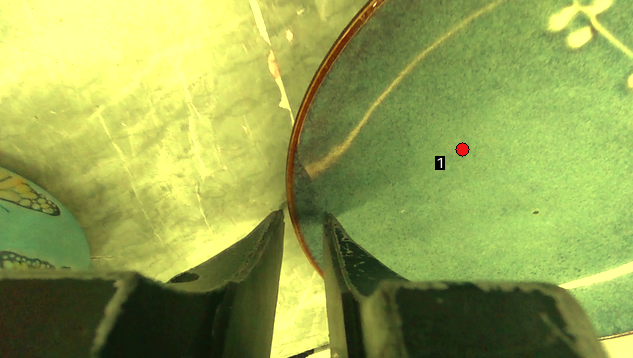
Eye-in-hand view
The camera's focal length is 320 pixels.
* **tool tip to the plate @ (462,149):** 78 mm.
